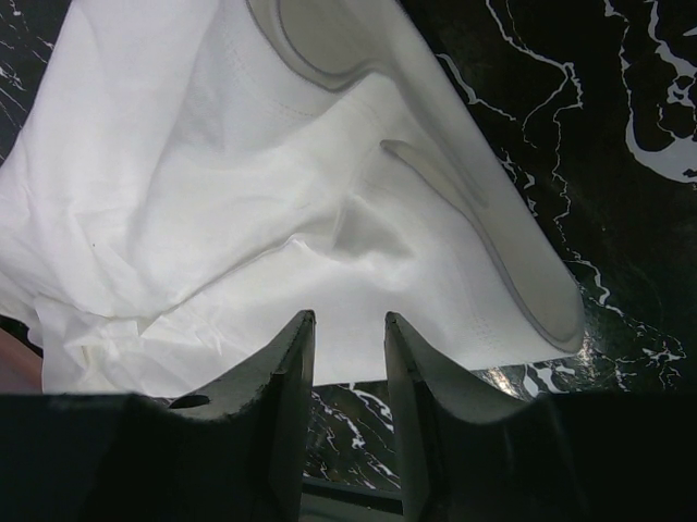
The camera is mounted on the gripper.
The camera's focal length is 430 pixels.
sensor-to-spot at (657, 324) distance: 0.15 metres.
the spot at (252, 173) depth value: 0.17 metres.
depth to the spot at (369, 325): 0.20 metres.
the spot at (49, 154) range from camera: 0.23 metres.
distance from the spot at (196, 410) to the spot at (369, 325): 0.14 metres.
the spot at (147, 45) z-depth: 0.17 metres.
